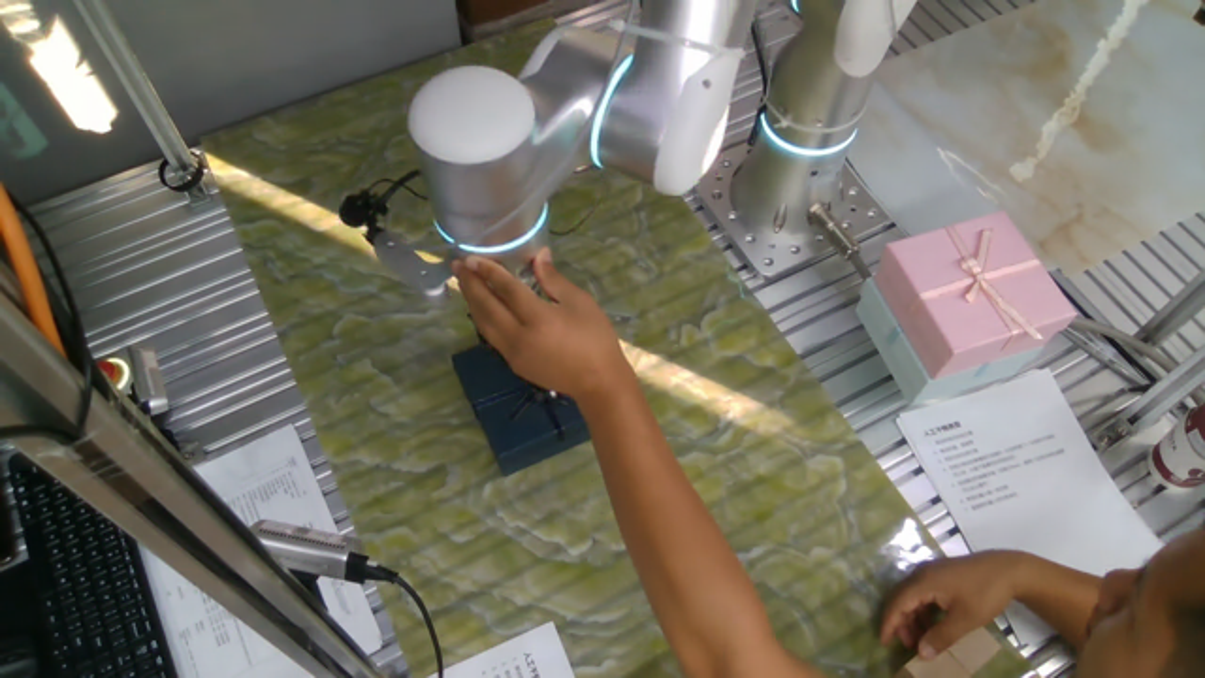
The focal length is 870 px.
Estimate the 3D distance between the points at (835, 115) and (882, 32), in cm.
12.4
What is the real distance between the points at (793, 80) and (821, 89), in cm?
3.7
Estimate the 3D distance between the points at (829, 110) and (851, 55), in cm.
9.0
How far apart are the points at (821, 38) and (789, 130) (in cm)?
14.5
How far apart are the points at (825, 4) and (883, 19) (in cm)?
6.6
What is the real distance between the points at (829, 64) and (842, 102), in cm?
6.4
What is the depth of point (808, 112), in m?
1.058
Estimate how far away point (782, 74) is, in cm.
105.4
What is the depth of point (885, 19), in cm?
93.8
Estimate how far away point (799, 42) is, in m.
1.008
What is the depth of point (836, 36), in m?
0.949
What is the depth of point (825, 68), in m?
0.999
